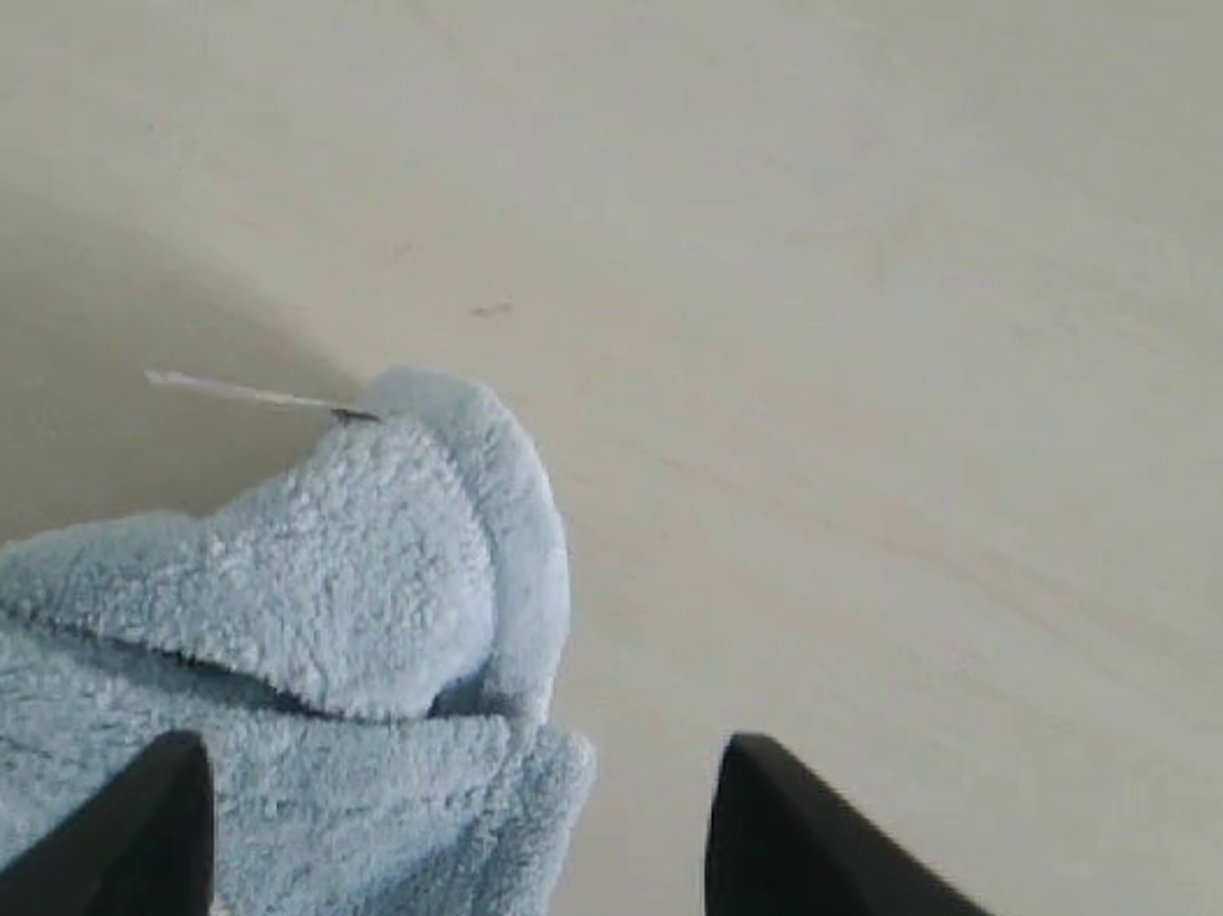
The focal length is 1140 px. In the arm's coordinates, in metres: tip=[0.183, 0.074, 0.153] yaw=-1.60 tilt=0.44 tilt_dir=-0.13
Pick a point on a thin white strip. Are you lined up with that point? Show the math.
Thin white strip: at (235, 391)
Spot straight below the gripper: (435, 709)
Gap right in the picture ≈ -0.047 m
Gap up in the picture ≈ 0.072 m
Picture right, in the arm's axes = (cos(yaw), sin(yaw)) = (cos(-1.60), sin(-1.60)) = (-0.029, -1.000)
Picture up, in the arm's axes = (-sin(yaw), cos(yaw)) = (1.000, -0.029)
Move = gap right × picture right + gap up × picture up = -0.047 × (-0.029, -1.000) + 0.072 × (1.000, -0.029) = (0.073, 0.045) m
New position = tip + move = (0.183, 0.074) + (0.073, 0.045) = (0.256, 0.119) m
Distance to move = √(0.073² + 0.045²) = 0.086 m
Lined up (within 0.02 m)? 0.086 ≥ 0.02, so no
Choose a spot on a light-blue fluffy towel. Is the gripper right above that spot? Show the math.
Light-blue fluffy towel: at (294, 698)
Spot straight below the gripper: (435, 709)
Gap right in the picture ≈ -0.029 m
Gap up in the picture ≈ 0.003 m
Picture right, in the arm's axes = (cos(yaw), sin(yaw)) = (cos(-1.60), sin(-1.60)) = (-0.029, -1.000)
Picture up, in the arm's axes = (-sin(yaw), cos(yaw)) = (1.000, -0.029)
Move = gap right × picture right + gap up × picture up = -0.029 × (-0.029, -1.000) + 0.003 × (1.000, -0.029) = (0.004, 0.029) m
New position = tip + move = (0.183, 0.074) + (0.004, 0.029) = (0.187, 0.103) m
Distance to move = √(0.004² + 0.029²) = 0.029 m
Lined up (within 0.02 m)? 0.029 ≥ 0.02, so no
